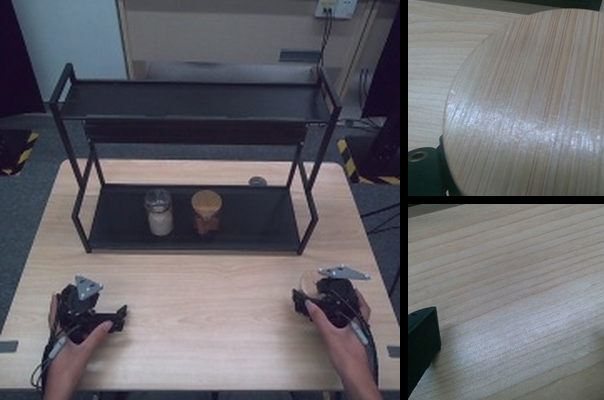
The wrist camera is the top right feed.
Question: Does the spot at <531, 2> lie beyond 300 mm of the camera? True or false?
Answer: False.

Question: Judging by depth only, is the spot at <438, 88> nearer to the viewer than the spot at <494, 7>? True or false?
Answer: True.

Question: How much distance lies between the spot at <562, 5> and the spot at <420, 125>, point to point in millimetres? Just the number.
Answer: 149

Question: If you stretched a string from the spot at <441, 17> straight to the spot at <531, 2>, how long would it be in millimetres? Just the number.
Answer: 85

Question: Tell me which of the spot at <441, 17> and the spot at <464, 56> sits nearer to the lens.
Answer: spot at <464, 56>

